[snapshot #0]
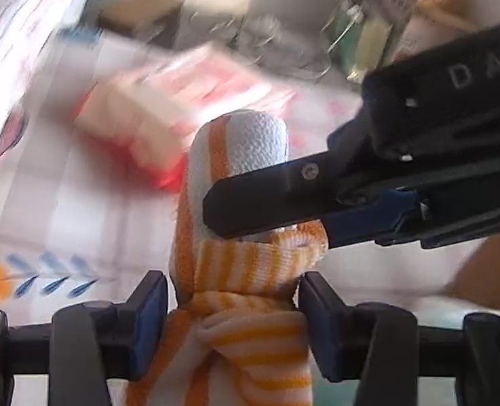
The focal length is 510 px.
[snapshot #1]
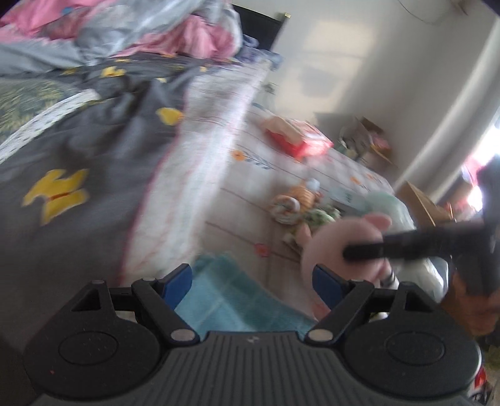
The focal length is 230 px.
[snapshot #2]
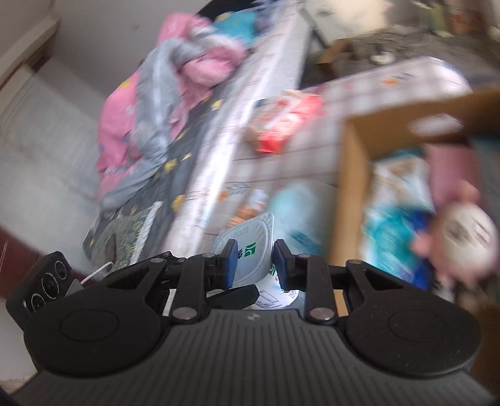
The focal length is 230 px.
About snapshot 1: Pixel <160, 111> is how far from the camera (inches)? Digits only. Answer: 12.7
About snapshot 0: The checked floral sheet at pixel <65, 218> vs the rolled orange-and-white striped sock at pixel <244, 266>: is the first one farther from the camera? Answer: Yes.
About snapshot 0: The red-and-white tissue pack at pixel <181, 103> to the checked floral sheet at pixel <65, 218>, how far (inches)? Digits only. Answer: 5.4
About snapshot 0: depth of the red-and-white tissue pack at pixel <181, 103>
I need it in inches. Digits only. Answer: 16.4
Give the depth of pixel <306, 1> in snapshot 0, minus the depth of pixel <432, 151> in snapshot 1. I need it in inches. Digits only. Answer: 22.6
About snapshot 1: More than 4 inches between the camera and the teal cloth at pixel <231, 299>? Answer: Yes.
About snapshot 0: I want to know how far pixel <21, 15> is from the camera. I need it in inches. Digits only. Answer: 18.2
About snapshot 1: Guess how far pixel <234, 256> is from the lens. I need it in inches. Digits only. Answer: 10.5
